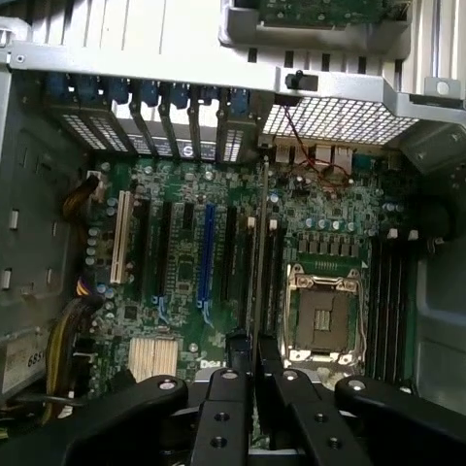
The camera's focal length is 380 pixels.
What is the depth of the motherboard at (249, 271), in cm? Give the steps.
Real size ≈ 27.1 cm
Edges: (80, 278), (368, 267)
Apparent size = √((368 - 80)² + (278 - 267)²) = 288 px
Depth = focal length × real size / apparent size = 380 × 27.1 / 288 = 35.8 cm
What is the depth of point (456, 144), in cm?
26.5
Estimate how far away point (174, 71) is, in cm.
22.4
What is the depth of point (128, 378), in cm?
31.4
